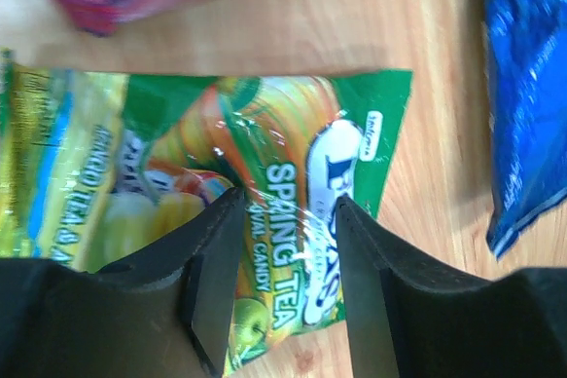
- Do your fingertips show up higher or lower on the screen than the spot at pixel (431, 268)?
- Higher
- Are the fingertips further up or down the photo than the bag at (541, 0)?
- Down
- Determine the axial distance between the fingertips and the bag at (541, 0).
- 8.2 centimeters
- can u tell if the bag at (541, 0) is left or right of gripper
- Right
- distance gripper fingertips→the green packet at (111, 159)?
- 6.7 centimeters
